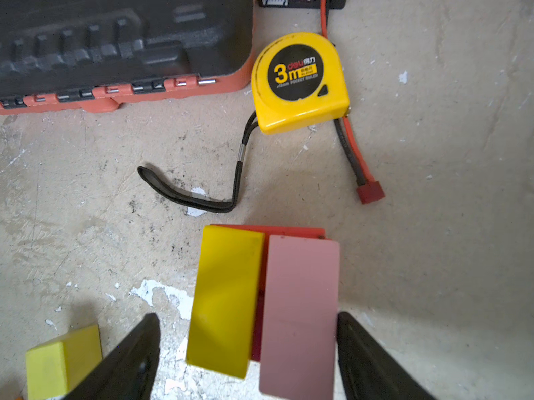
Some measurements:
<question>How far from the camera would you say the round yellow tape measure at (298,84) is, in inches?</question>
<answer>5.6 inches</answer>
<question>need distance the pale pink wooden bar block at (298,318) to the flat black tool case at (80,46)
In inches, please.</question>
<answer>7.5 inches</answer>
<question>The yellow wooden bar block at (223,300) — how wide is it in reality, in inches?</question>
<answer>1.1 inches</answer>
